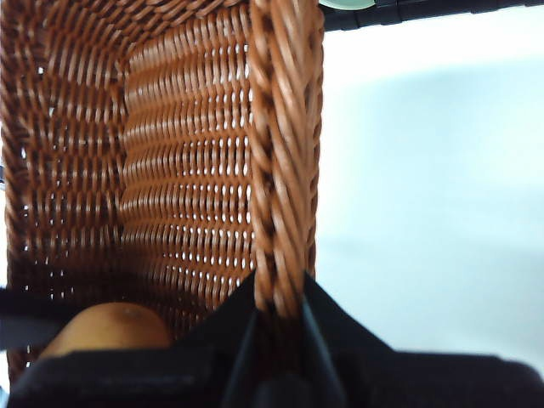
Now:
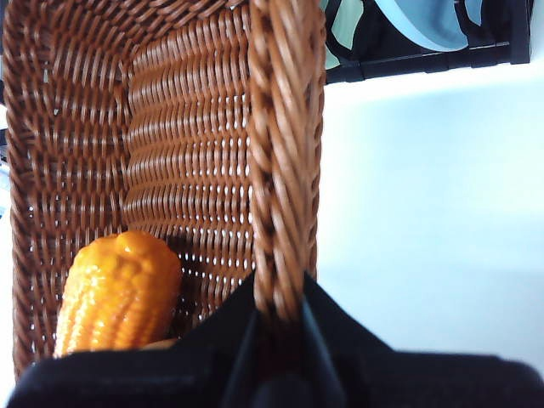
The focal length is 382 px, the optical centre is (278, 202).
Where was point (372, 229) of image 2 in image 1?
[407, 184]
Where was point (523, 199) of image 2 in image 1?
out of view
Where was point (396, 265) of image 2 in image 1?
[433, 222]
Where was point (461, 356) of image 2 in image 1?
on the gripper
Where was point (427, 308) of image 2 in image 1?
[467, 267]
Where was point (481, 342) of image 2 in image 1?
[525, 301]
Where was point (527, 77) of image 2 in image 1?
out of view
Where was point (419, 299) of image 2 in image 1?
[458, 257]
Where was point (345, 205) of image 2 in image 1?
[377, 159]
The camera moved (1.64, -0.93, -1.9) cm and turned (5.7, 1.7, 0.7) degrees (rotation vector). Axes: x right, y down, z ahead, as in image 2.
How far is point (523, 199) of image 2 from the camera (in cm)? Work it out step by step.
Same point in image 1: out of view, so can't triangulate
Depth by eye ≈ 32.1 cm
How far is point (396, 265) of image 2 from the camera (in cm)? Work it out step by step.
Same point in image 1: (433, 222)
Lens distortion: small
Corrected for the turn = (433, 222) rotated by (-5.7, -1.7, -0.7) degrees = (422, 258)
Shift in x = 422 − 396 = 26 px
Pixels from centre = 422 − 278 = 144 px
Depth = (focal length × move right − pixels from centre × move ahead) / shift = (382 × 1.64 − 144 × (-1.9)) / 26 = (626.48 − (-273.6)) / 26 = 900.08 / 26 = 34.6 cm
